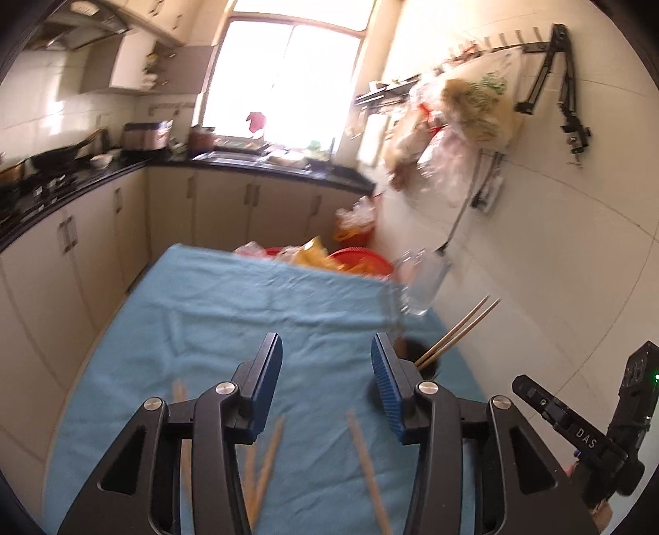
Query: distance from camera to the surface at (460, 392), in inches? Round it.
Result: ~16 inches
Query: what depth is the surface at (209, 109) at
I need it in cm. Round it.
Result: ~156 centimeters
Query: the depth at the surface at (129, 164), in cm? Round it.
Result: ~101 centimeters
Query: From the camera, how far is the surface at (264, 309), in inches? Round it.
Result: ~19 inches
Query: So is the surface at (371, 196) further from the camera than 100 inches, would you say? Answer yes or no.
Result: no
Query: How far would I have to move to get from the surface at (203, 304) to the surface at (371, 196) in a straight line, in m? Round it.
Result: ~1.29 meters
